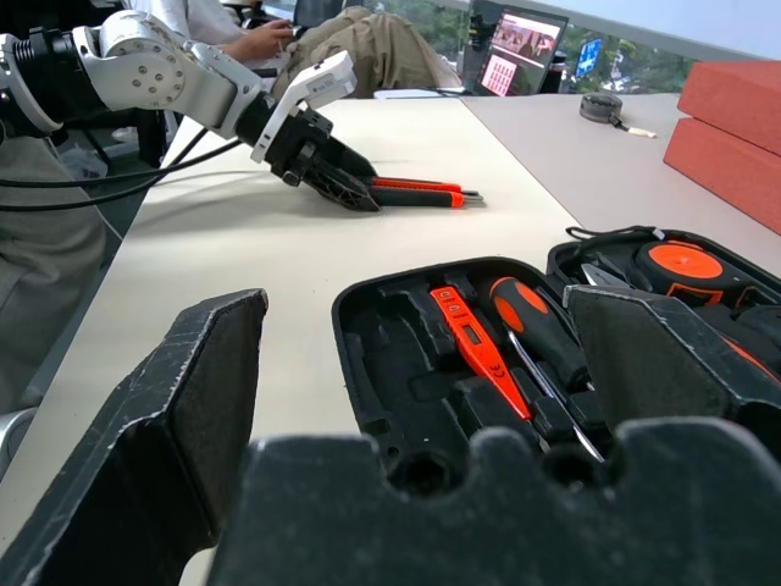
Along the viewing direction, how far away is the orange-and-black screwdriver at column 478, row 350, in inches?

10.2 inches

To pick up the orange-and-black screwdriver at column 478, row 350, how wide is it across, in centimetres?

1.9 centimetres

